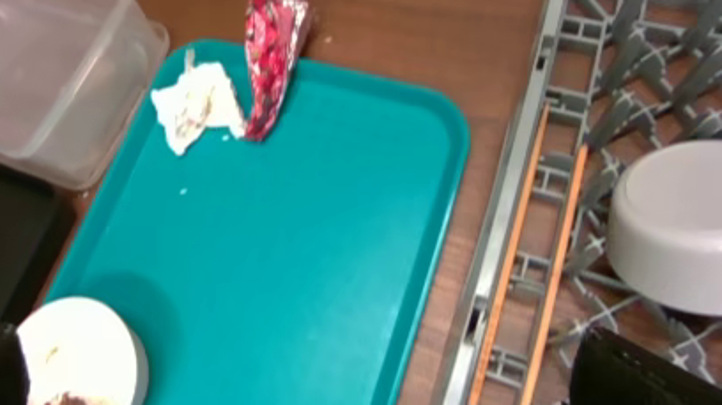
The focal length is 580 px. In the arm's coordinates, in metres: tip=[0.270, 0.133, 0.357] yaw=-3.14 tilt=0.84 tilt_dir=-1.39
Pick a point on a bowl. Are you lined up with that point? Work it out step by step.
Bowl: at (719, 239)
Where the gripper would land, going straight down: (390, 381)
Offset right in the picture ≈ 0.184 m
Offset up in the picture ≈ 0.070 m
Picture right, in the arm's axes = (cos(yaw), sin(yaw)) = (cos(-3.14), sin(-3.14)) = (-1.000, -0.002)
Picture up, in the arm's axes = (-sin(yaw), cos(yaw)) = (0.002, -1.000)
Move = offset right × picture right + offset up × picture up = 0.184 × (-1.000, -0.002) + 0.070 × (0.002, -1.000) = (-0.184, -0.070) m
Goal = tip + move = (0.270, 0.133) + (-0.184, -0.070) = (0.086, 0.063) m
Length of the move = √((-0.184)² + (-0.070)²) = 0.197 m
Lined up (within 0.02 m)? 0.197 ≥ 0.02, so no
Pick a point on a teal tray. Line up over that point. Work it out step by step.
Teal tray: at (255, 248)
Where the gripper would land, going straight down: (390, 381)
Offset right in the picture ≈ -0.108 m
Offset up in the picture ≈ 0.103 m
Picture right, in the arm's axes = (cos(yaw), sin(yaw)) = (cos(-3.14), sin(-3.14)) = (-1.000, -0.002)
Picture up, in the arm's axes = (-sin(yaw), cos(yaw)) = (0.002, -1.000)
Move = offset right × picture right + offset up × picture up = -0.108 × (-1.000, -0.002) + 0.103 × (0.002, -1.000) = (0.108, -0.103) m
Goal = tip + move = (0.270, 0.133) + (0.108, -0.103) = (0.378, 0.030) m
Length of the move = √(0.108² + (-0.103)²) = 0.149 m
Lined up to begin with (within 0.02 m)? 0.149 ≥ 0.02, so no
